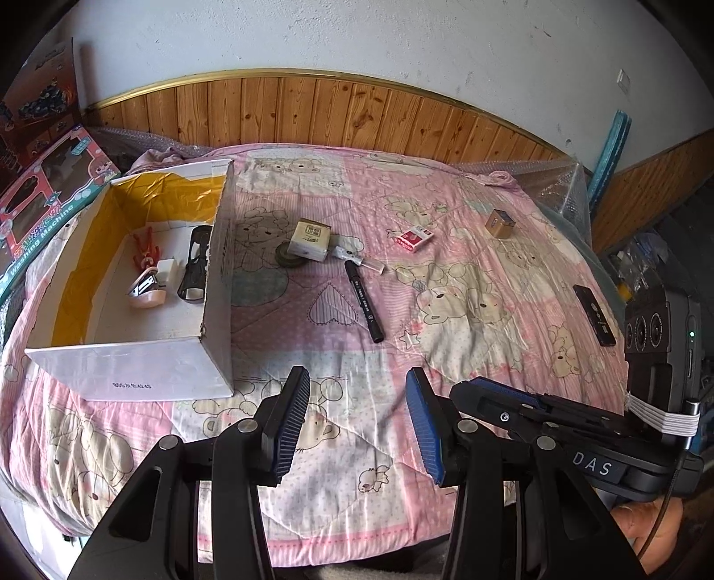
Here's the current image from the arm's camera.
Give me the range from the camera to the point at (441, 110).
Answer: Around 23.5 in.
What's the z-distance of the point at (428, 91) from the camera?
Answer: That's 21.8 in.
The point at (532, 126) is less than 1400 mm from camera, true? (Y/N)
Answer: Y
